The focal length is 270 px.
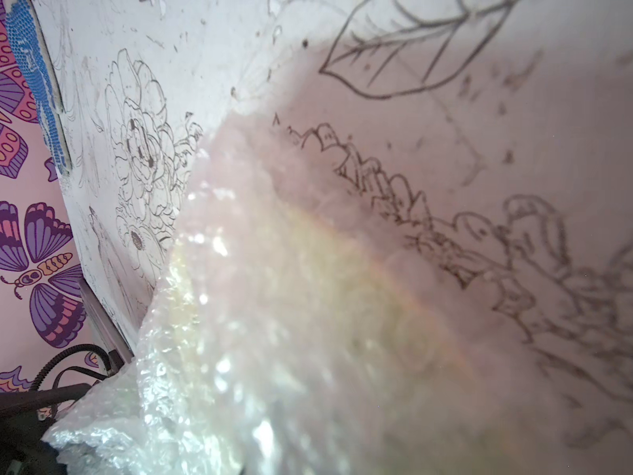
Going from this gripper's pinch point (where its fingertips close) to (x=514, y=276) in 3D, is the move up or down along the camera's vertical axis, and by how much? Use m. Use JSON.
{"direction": "up", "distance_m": 0.042}

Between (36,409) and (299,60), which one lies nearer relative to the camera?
(299,60)

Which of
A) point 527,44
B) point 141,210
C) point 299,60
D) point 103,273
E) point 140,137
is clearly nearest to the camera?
point 527,44

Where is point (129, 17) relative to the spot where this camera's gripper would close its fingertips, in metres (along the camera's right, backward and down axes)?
(-0.090, -0.035, -0.159)

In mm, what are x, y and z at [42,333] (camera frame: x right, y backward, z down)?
(-554, -482, 182)

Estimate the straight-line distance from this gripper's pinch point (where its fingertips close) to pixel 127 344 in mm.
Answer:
376

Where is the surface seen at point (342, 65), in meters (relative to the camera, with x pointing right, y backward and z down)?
(0.006, -0.071, -0.042)

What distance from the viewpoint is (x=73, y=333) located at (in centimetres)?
52.9

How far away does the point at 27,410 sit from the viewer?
18.6 cm

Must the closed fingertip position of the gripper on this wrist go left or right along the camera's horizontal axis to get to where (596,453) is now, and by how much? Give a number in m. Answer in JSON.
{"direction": "right", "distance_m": 0.065}

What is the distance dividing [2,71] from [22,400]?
1.532 ft

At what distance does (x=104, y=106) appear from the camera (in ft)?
0.602

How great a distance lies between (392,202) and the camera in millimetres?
72

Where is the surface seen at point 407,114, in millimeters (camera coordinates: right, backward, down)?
(21, -64, -27)

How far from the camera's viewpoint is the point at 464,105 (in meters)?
0.058

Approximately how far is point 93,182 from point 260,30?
273 mm

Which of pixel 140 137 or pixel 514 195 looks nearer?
pixel 514 195

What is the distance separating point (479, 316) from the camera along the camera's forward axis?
66mm

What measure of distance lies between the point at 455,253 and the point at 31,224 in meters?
0.653

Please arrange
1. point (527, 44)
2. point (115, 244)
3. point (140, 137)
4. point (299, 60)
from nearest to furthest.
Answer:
1. point (527, 44)
2. point (299, 60)
3. point (140, 137)
4. point (115, 244)

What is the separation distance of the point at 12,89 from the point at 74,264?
0.299 meters

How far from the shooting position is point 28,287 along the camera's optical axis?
1.461ft

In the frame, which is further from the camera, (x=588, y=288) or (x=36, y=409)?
(x=36, y=409)

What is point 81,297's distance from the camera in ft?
1.694

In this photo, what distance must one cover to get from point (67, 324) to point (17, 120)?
37.9cm

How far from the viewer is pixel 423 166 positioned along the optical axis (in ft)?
0.214
